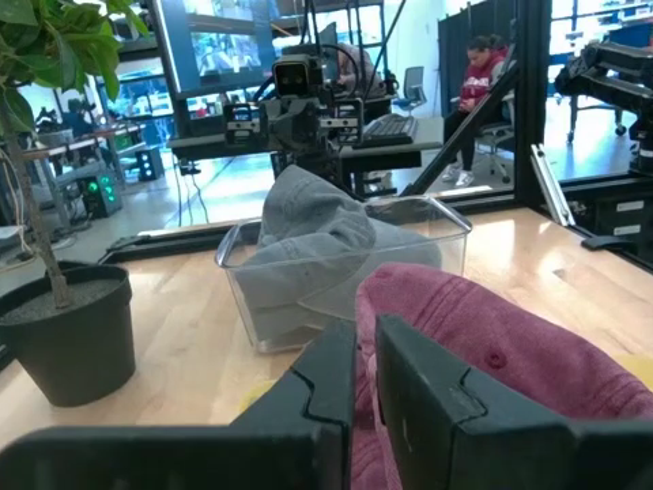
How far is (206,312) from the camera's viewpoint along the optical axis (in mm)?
547

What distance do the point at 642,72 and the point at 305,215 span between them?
2.286 ft

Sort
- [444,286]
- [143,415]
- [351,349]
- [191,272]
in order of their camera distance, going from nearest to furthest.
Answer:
1. [351,349]
2. [444,286]
3. [143,415]
4. [191,272]

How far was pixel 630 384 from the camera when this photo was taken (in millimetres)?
176

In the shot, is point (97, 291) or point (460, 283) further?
point (97, 291)

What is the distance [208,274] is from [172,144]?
0.793 meters

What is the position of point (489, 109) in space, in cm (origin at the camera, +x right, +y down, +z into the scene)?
(27.1, -22.6, 73.9)

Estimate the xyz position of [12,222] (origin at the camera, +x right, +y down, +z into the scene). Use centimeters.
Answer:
(-315.5, -22.6, 434.3)

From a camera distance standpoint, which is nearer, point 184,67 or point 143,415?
point 143,415

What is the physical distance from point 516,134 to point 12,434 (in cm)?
78.2

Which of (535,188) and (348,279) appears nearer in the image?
(348,279)

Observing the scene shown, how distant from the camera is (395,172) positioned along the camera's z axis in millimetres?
1192

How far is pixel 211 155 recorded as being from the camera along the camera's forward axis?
133.2cm

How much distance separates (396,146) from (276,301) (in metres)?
0.850

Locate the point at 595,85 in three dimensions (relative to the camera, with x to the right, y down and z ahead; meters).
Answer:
(0.510, -0.304, 0.841)

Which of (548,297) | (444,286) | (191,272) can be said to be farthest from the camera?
(191,272)

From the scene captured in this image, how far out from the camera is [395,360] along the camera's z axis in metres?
0.085

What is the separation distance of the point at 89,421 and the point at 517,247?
1.796 feet

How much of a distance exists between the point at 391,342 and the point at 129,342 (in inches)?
15.78

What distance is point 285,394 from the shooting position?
0.215 feet

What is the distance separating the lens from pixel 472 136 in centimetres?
75.4

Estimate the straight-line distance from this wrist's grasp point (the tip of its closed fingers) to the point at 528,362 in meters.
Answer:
0.125

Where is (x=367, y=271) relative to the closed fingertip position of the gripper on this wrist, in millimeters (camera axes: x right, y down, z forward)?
(31, 5, 310)

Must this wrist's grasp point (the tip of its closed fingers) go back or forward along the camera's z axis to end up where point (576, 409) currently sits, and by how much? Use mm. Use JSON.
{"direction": "forward", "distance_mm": 74}

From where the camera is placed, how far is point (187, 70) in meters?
1.258

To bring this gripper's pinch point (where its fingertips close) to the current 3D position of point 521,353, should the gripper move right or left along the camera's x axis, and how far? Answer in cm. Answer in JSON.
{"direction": "right", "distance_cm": 8.0}

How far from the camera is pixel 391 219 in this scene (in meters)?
0.526
